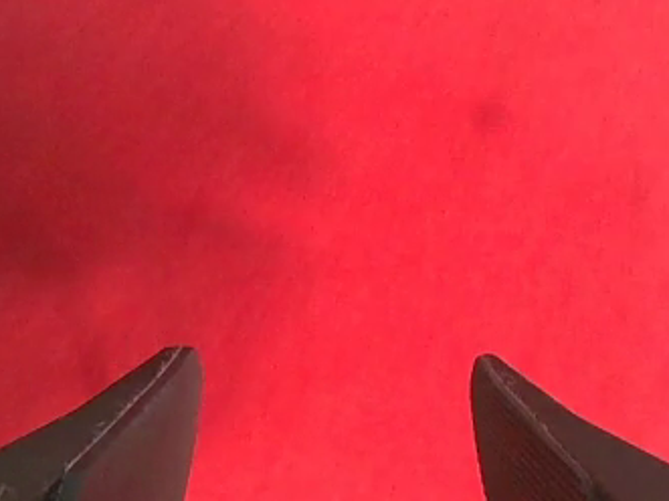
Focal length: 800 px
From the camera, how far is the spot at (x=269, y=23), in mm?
170 mm
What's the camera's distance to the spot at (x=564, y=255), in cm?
22.9 cm
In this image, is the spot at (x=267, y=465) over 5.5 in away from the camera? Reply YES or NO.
YES
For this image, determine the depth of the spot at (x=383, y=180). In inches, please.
7.7 in
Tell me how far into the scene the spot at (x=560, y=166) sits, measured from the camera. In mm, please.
216 mm
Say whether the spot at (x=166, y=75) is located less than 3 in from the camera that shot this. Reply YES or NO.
NO
